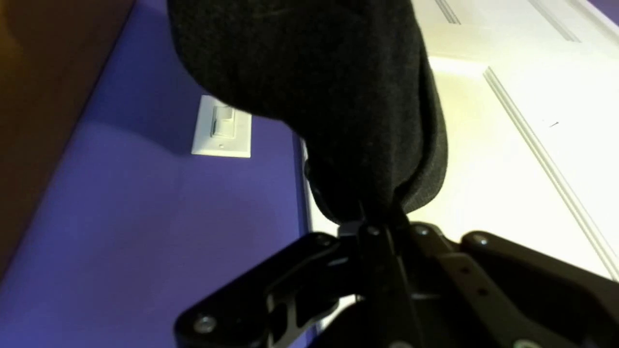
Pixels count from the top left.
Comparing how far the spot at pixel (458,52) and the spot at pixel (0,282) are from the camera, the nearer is the spot at pixel (0,282).
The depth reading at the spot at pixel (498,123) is 68.5 centimetres.
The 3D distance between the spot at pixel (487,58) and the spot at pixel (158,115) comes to 71.8 centimetres.
